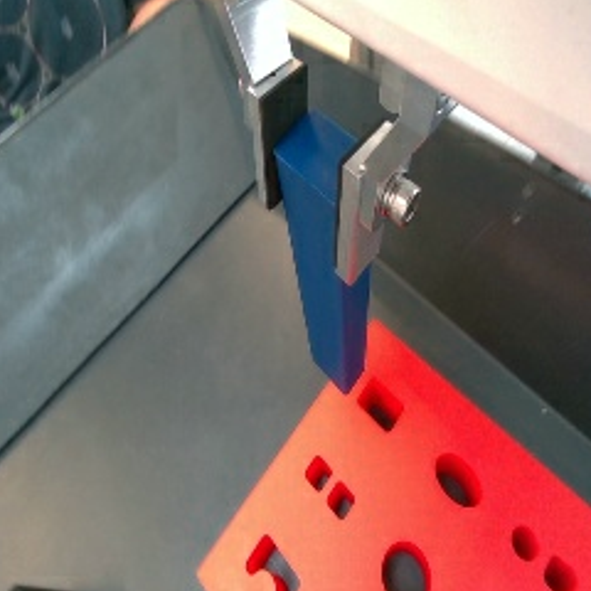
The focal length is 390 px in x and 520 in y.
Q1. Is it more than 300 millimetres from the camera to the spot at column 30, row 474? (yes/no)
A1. yes

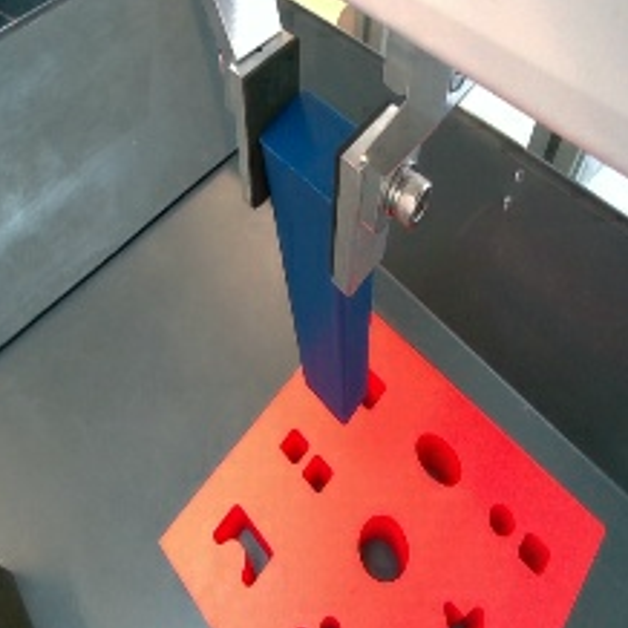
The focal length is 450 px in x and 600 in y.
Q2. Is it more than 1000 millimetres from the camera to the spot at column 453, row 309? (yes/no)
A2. no

